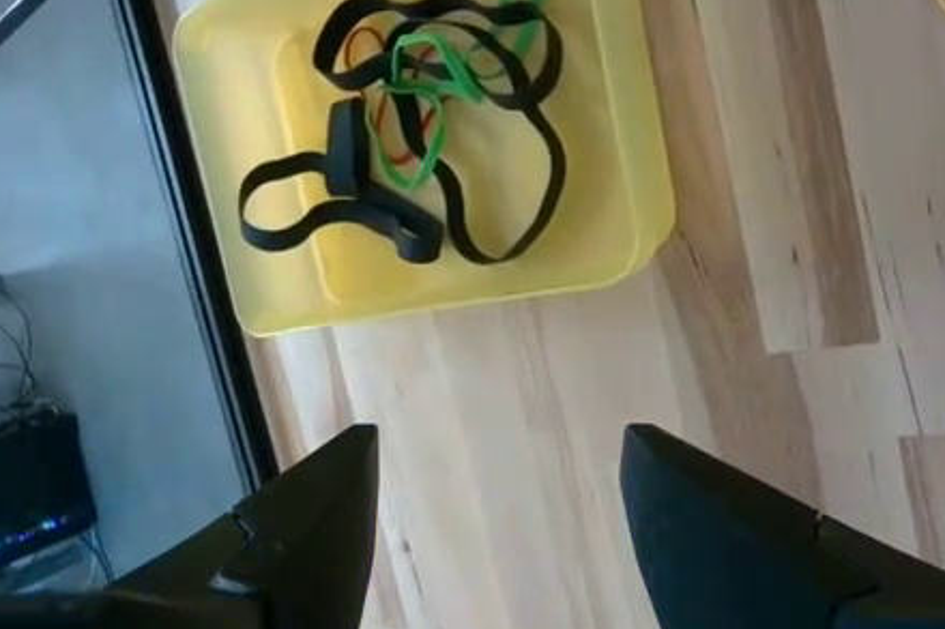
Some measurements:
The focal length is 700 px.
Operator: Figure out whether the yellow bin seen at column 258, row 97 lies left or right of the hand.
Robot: left
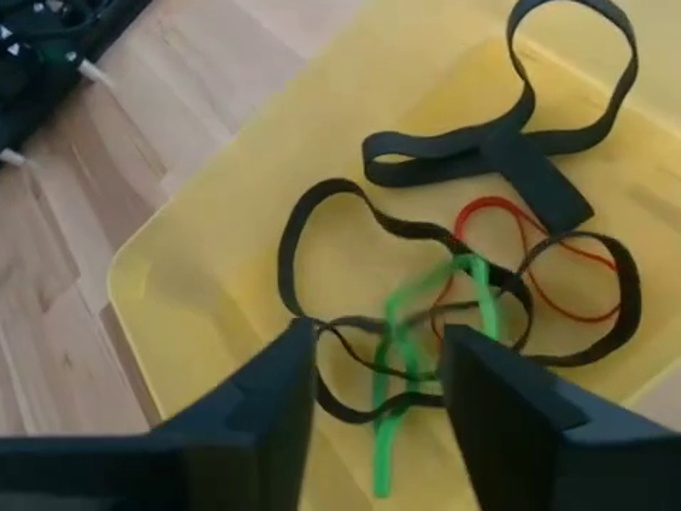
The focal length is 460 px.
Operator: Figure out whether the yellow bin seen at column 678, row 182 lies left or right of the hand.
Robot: right
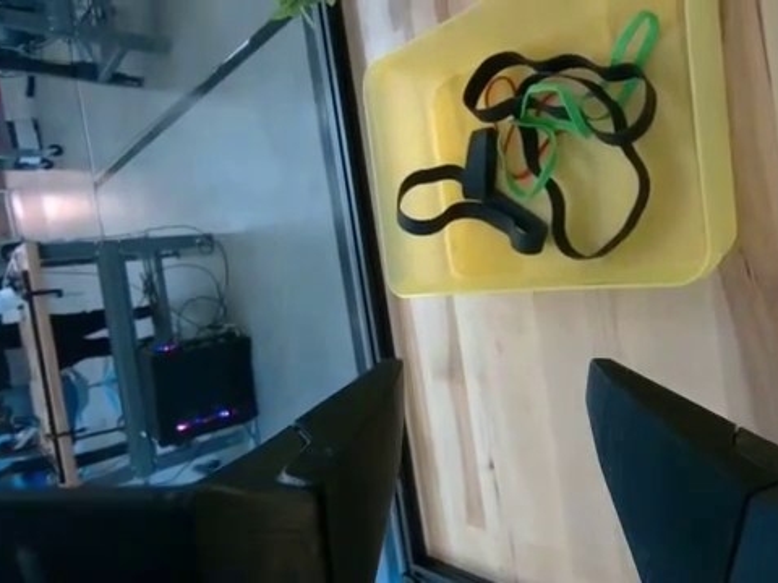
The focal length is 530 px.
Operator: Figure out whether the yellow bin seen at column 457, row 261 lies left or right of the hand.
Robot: left
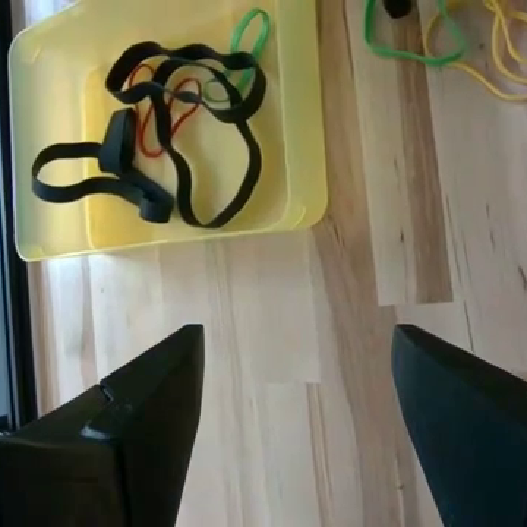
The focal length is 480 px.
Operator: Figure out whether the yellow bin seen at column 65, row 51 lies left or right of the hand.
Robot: left
